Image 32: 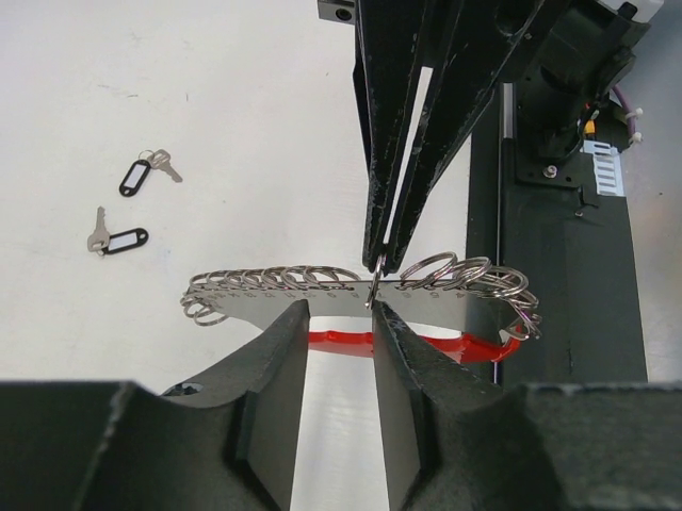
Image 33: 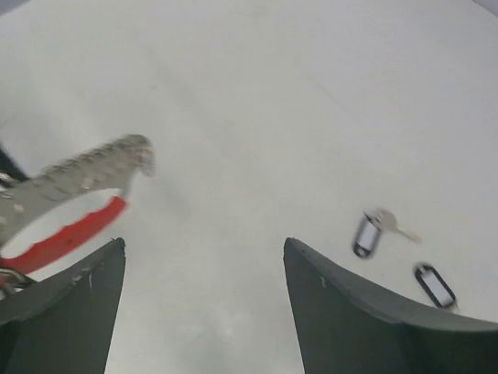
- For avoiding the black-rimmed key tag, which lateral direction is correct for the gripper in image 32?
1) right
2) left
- 1
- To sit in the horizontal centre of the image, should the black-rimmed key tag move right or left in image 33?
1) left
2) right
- 1
